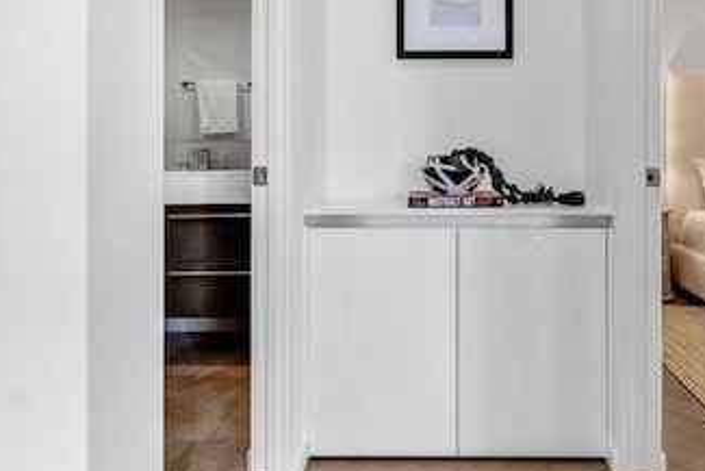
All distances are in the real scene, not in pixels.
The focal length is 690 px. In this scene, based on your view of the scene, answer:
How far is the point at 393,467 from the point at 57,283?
5.45 ft

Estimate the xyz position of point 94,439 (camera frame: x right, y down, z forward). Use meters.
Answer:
(-0.33, 0.26, 1.00)

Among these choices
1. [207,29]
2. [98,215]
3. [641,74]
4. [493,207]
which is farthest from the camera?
[207,29]

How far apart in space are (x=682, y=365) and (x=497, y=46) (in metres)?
1.77

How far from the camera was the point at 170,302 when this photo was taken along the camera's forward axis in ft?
12.5

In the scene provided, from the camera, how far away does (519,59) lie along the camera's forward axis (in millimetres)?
2650

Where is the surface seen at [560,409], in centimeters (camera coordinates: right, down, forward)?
(70, 57, 232)

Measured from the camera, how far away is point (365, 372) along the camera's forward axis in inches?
94.2

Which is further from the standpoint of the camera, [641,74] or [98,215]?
[641,74]

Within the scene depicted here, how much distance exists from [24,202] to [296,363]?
1.46 metres

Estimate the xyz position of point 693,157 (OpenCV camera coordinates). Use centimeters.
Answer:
(236, -53, 449)

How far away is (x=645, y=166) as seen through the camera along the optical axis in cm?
206

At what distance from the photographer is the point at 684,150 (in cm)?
448

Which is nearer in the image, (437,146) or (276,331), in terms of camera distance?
(276,331)

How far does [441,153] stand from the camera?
2748 mm

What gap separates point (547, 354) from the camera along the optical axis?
90.7 inches

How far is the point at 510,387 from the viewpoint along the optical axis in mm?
2337

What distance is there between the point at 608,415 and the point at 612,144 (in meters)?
0.90

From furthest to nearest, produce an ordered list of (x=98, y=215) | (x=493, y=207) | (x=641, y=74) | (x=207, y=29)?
(x=207, y=29)
(x=493, y=207)
(x=641, y=74)
(x=98, y=215)

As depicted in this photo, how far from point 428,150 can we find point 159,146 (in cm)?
172

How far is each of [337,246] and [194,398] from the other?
1121 millimetres

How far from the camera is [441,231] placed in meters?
2.30
